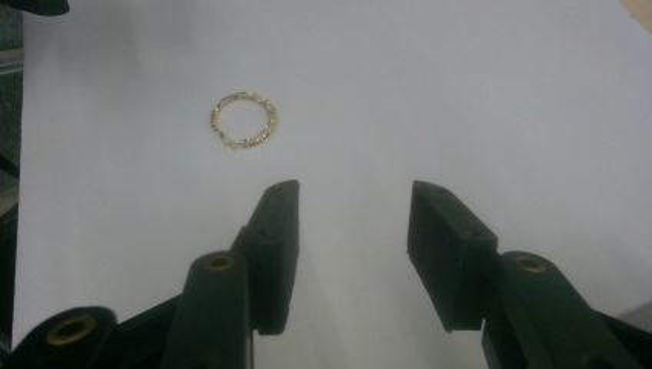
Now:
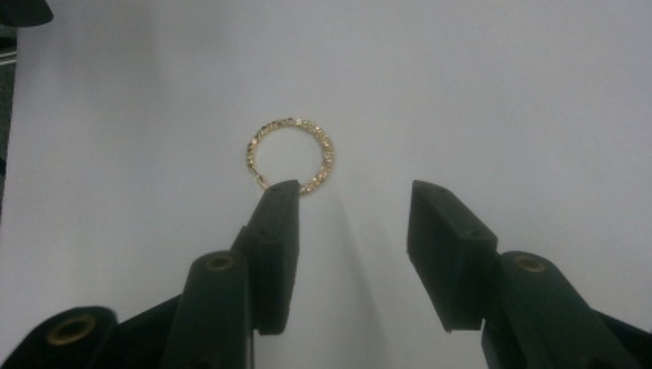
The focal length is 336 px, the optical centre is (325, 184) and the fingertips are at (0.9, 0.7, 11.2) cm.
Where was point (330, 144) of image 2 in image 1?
[273, 109]
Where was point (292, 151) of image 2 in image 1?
[246, 116]
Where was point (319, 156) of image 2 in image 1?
[265, 118]
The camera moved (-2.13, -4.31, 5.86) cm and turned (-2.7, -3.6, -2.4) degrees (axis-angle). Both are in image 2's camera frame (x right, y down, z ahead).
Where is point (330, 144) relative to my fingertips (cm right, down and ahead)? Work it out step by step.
In image 1: (273, 109)
Lens distortion: small
Without the rotation = (273, 109) rotated by (2.7, 3.6, 2.4) degrees = (297, 91)
Disparity in y = 91 − 144 = -53 px
Pixels from centre = 91 − 184 = -93 px
Depth = (focal length × move down − pixels from centre × move ahead) / disparity = (336 × (-4.31) − (-93) × 5.86) / (-53) = (-1448.16 − (-544.98)) / (-53) = -903.18 / (-53) = 17.0 cm
Right of the camera = (x − centre x) × depth / focal length = (330 − 325) × 17.0 / 336 = 0.3 cm
Down from the camera = (y − centre y) × depth / focal length = (144 − 184) × 17.0 / 336 = -2.0 cm
Offset = (right, down, depth) − fingertips = (0.3, -2.0, 17.0) − (0.9, 0.7, 11.2) = (-0.6, -2.7, 5.8) cm
Would the fingertips close on that exact spot? no
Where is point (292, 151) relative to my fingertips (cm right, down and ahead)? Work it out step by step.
In image 1: (246, 116)
Lens distortion: small
Without the rotation = (246, 116) rotated by (2.7, 3.6, 2.4) degrees = (270, 97)
Disparity in y = 97 − 151 = -54 px
Pixels from centre = 97 − 184 = -87 px
Depth = (focal length × move down − pixels from centre × move ahead) / disparity = (336 × (-4.31) − (-87) × 5.86) / (-54) = (-1448.16 − (-509.82)) / (-54) = -938.34 / (-54) = 17.4 cm
Right of the camera = (x − centre x) × depth / focal length = (292 − 325) × 17.4 / 336 = -1.7 cm
Down from the camera = (y − centre y) × depth / focal length = (151 − 184) × 17.4 / 336 = -1.7 cm
Offset = (right, down, depth) − fingertips = (-1.7, -1.7, 17.4) − (0.9, 0.7, 11.2) = (-2.6, -2.4, 6.2) cm
Would the fingertips close on that exact spot? no
